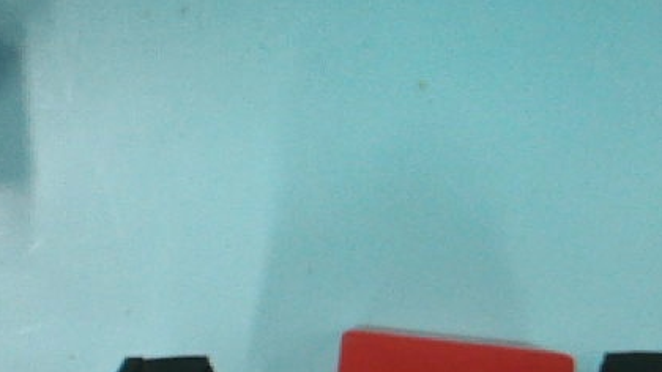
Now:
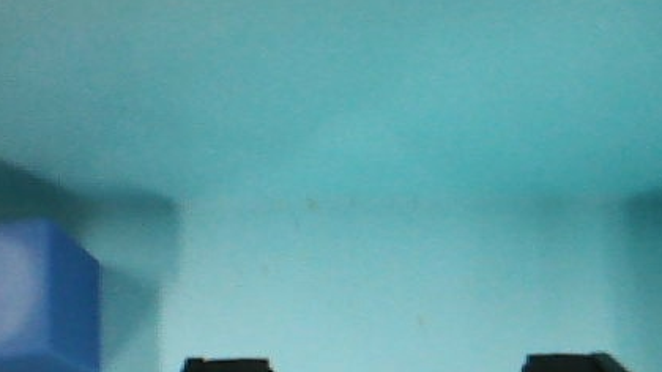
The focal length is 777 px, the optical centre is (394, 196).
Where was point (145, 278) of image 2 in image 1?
[1, 20]
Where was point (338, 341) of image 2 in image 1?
[296, 119]
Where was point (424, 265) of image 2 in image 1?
[427, 7]
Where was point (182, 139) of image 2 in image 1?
out of view
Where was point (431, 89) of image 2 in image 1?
out of view
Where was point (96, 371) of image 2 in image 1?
out of view
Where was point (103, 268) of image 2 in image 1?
out of view
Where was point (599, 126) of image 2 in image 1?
out of view
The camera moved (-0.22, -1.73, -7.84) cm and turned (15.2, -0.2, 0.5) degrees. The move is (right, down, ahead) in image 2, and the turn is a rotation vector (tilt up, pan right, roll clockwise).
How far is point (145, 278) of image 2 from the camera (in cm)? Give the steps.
In image 1: (1, 20)
Lens distortion: small
Corrected for the turn = (1, 20) rotated by (-15.2, 0.2, -0.5) degrees = (13, 233)
Shift in x = 13 - 145 = -132 px
Pixels from centre = 13 - 394 = -381 px
Depth = (focal length * move right - pixels from centre * move ahead) / shift = (777 * (-0.22) - (-381) * (-7.84)) / (-132) = (-170.94 - 2987.04) / (-132) = -3157.98 / (-132) = 23.9 cm
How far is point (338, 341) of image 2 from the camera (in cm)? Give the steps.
In image 1: (296, 119)
Lens distortion: small
Corrected for the turn = (296, 119) rotated by (-15.2, 0.2, -0.5) degrees = (298, 327)
Shift in x = 298 - 338 = -40 px
Pixels from centre = 298 - 394 = -96 px
Depth = (focal length * move right - pixels from centre * move ahead) / shift = (777 * (-0.22) - (-96) * (-7.84)) / (-40) = (-170.94 - 752.64) / (-40) = -923.58 / (-40) = 23.1 cm
